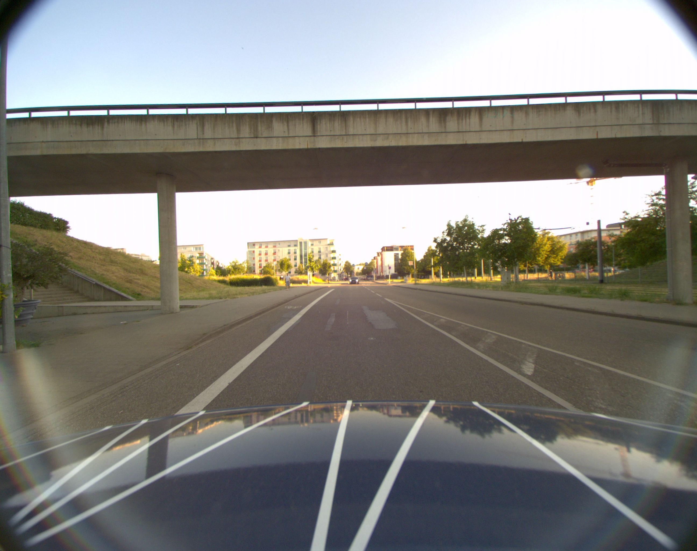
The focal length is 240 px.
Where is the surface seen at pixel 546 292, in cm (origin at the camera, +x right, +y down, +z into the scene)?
(1352, 96, 1688)

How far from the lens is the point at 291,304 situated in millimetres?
13786

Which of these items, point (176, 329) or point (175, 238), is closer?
point (176, 329)

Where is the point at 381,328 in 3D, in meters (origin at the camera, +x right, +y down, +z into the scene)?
(0.98, 1.55, 7.50)

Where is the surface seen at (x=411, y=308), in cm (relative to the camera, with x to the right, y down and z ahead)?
(297, 144, 1173)

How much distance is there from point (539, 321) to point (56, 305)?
2179 cm

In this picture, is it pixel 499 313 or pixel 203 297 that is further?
pixel 203 297

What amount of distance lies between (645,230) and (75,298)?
42.6m

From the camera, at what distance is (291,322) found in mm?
8724

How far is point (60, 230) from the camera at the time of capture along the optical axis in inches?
792

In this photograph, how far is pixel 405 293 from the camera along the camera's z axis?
21.4 meters

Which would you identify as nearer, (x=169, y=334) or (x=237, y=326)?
(x=169, y=334)

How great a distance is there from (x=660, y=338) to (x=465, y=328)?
4292 mm

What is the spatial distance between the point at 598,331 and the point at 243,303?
14398 mm

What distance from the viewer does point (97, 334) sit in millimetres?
6964

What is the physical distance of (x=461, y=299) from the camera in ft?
51.8

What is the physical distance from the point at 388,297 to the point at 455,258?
1426 cm

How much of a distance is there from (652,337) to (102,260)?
97.1ft

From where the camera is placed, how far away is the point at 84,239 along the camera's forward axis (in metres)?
21.2

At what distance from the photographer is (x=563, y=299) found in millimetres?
12916

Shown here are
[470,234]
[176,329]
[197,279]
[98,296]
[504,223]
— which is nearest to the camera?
[176,329]

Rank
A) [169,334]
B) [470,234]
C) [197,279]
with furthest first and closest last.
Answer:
[197,279] > [470,234] > [169,334]

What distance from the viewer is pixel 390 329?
7333 millimetres
